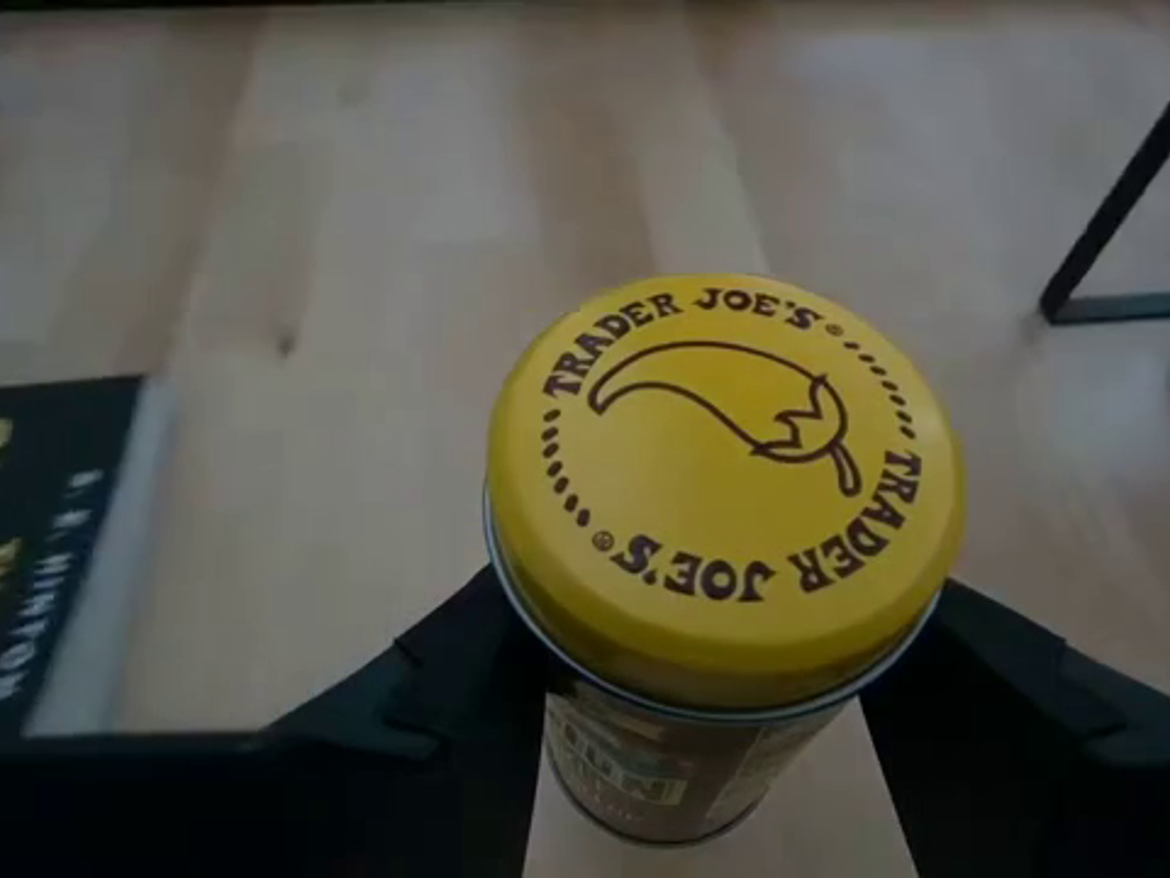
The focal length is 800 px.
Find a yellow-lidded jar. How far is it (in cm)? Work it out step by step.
Position in the image: (722, 476)
Edge pixels: (516, 366), (858, 693)
Size in pixels = √((858 − 516)² + (693 − 366)²) = 473 px
True size ≈ 4.5 cm
Depth = focal length × true size ÷ size in pixels = 800 × 4.5 ÷ 473 = 7.6 cm
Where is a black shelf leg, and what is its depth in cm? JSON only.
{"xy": [1141, 169], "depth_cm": 24.6}
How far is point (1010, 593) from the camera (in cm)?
23.1
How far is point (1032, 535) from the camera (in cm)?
24.3
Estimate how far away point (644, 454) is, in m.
0.075
